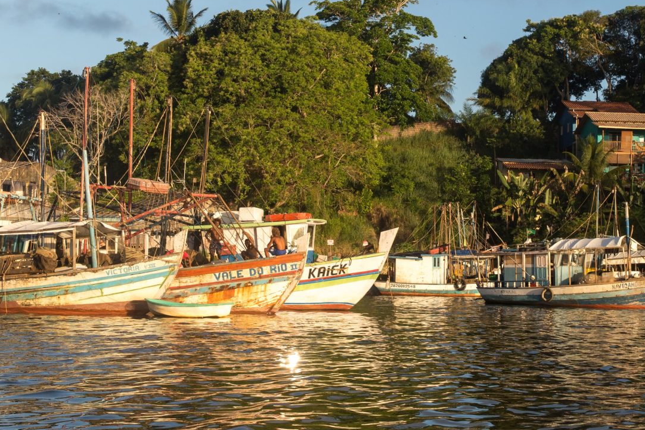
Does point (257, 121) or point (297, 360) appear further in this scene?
point (257, 121)

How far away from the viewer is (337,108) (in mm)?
63948

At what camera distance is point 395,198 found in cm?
7000

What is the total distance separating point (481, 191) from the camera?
70.1 meters

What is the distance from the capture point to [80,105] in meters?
77.0

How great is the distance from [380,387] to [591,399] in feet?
12.6

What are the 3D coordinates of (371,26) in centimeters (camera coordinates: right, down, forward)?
(343, -1332, 7499)

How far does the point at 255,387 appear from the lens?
1942cm

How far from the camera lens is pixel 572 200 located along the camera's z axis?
6716 cm

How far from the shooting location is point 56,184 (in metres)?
65.1

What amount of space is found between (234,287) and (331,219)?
27.6m

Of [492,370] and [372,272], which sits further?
[372,272]

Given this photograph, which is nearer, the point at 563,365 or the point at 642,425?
the point at 642,425

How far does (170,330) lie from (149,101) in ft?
117

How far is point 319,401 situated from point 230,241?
31.8 meters

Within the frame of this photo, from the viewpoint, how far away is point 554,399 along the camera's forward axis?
1786 centimetres

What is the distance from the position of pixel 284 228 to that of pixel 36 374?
28229 mm

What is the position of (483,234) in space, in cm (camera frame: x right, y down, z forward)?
(1070, 127, 7047)

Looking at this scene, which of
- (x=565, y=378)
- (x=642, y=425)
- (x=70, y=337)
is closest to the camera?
(x=642, y=425)

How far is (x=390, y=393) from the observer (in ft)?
61.0

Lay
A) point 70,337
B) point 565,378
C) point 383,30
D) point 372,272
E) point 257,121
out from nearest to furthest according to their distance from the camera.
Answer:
point 565,378 < point 70,337 < point 372,272 < point 257,121 < point 383,30

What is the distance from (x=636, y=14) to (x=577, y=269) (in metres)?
28.9

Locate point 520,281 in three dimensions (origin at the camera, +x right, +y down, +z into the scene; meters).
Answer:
(10.57, 3.56, 56.63)
